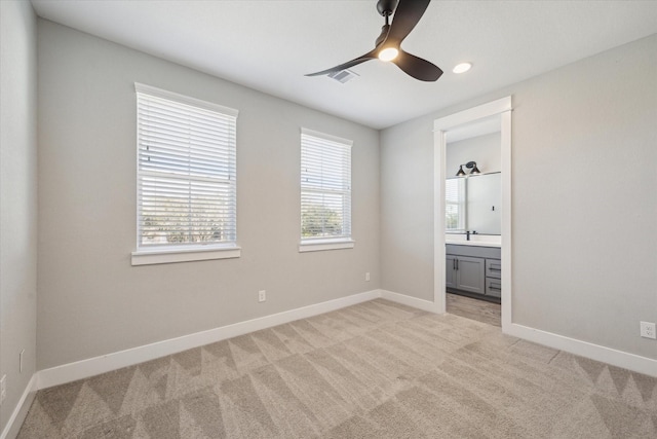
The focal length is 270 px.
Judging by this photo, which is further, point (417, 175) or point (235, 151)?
point (417, 175)

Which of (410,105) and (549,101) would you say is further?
(410,105)

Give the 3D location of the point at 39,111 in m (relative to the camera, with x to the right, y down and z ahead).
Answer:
(-2.08, -0.78, 1.94)

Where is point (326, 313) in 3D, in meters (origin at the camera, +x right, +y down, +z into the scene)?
(-0.02, 1.23, 3.53)

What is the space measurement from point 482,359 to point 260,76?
11.0ft

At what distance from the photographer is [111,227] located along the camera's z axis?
218cm

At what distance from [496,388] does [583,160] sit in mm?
2120

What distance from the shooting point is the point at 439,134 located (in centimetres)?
351

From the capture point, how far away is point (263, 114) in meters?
3.03

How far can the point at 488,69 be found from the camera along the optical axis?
257 cm

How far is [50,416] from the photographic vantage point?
1646 millimetres

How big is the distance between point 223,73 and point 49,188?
172 centimetres

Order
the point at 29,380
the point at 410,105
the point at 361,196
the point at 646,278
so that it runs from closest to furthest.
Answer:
the point at 29,380 < the point at 646,278 < the point at 410,105 < the point at 361,196

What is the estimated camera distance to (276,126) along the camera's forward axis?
314cm

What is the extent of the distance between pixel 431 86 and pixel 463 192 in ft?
8.92

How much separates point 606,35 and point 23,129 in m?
4.19

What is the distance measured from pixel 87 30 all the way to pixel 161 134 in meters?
0.85

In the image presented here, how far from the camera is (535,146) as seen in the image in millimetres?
2707

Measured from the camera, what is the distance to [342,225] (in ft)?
12.8

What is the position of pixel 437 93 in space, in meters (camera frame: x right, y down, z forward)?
(1.24, -1.43, 3.05)

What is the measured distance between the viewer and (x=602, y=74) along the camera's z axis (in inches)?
91.9

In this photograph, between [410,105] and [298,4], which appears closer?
[298,4]

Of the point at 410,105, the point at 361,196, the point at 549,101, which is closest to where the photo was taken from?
the point at 549,101
